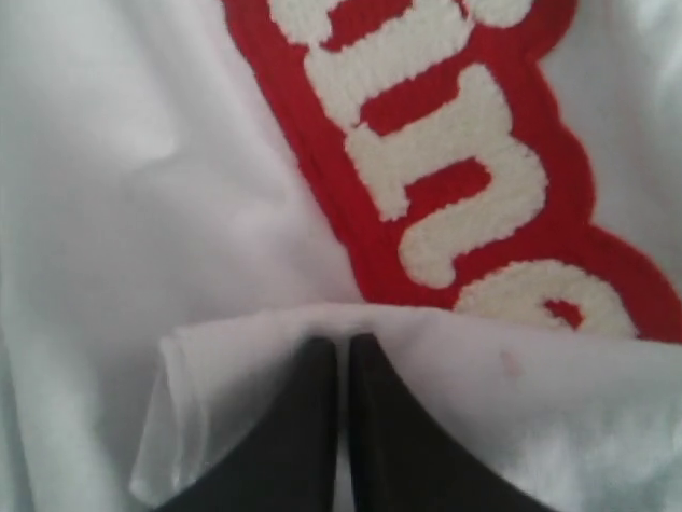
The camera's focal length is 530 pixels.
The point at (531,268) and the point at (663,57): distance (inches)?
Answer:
2.3 inches
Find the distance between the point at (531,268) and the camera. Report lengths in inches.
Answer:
5.3 inches
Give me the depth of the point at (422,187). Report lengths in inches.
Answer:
5.3 inches
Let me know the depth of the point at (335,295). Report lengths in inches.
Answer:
5.4 inches
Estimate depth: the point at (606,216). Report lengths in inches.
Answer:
5.2 inches
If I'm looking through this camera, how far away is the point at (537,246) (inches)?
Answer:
5.3 inches
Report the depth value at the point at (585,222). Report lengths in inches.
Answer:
5.2 inches
